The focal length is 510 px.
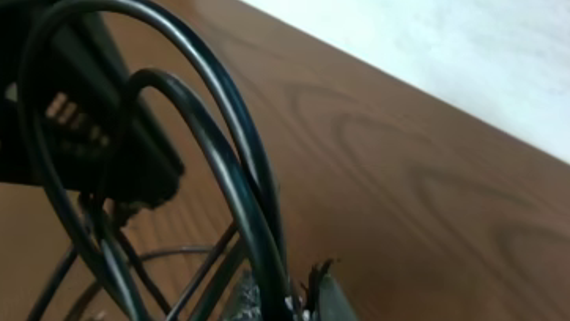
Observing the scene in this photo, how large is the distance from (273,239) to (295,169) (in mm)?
388

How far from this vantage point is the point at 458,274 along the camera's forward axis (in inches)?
14.30

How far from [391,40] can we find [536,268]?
0.30m

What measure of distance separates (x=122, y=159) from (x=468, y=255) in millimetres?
281

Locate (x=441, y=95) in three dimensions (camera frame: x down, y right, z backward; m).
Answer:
(-0.069, 0.164, -0.537)

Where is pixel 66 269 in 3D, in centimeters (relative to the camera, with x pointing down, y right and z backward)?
(8.7, -17.5, -40.8)

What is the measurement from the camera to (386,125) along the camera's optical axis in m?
0.51

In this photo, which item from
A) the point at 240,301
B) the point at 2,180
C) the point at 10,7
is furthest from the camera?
the point at 2,180

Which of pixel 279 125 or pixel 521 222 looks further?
pixel 279 125

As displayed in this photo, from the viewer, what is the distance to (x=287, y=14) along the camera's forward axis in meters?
0.74

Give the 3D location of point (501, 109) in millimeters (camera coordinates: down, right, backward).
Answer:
(-48, 201, -477)

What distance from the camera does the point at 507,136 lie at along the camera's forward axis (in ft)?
1.57

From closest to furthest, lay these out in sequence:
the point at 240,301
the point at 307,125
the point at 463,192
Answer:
the point at 240,301
the point at 463,192
the point at 307,125

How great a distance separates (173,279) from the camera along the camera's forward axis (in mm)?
389

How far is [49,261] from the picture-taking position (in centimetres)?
41.9

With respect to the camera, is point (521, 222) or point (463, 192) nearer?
point (521, 222)

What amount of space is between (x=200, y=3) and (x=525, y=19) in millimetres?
575

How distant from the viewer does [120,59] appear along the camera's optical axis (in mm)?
186

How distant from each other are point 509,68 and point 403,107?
0.379 ft

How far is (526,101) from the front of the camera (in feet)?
1.47

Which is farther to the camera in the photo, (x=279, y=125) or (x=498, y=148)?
(x=279, y=125)

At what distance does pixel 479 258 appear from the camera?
1.217ft

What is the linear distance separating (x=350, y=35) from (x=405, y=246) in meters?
0.33
